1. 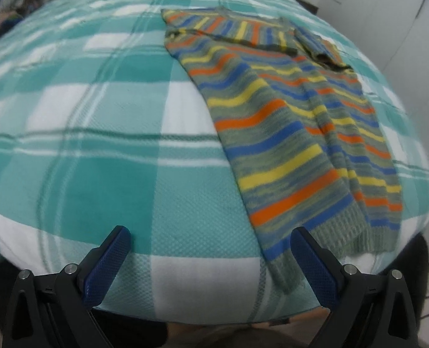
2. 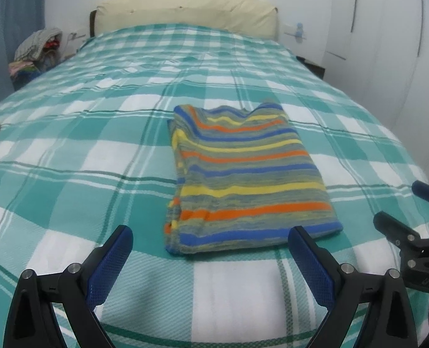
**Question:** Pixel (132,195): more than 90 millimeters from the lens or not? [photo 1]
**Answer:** Yes

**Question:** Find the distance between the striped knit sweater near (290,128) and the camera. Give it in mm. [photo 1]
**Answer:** Close to 151 millimeters.

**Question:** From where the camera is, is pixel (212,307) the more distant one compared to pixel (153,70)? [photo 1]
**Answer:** No

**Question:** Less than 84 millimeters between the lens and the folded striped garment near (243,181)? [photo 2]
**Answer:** No

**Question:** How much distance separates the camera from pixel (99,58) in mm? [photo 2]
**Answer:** Estimated at 928 millimeters.

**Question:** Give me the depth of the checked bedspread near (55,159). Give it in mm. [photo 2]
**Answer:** I'd estimate 227 millimeters.

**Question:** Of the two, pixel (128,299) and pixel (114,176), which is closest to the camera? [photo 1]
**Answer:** That's pixel (128,299).

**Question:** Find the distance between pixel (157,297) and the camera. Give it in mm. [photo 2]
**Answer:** It's about 128 millimeters away.

